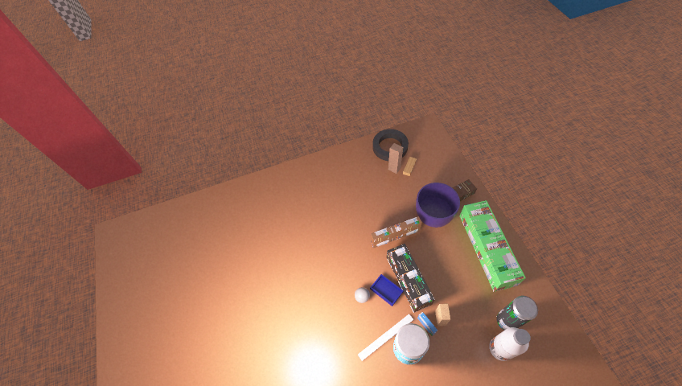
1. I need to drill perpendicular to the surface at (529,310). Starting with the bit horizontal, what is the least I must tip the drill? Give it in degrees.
About 90 deg
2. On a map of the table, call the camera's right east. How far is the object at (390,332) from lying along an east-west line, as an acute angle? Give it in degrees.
About 36 deg
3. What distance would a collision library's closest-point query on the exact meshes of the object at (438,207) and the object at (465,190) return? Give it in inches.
About 0.5 in
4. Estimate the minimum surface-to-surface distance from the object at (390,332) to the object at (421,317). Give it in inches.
About 0.5 in
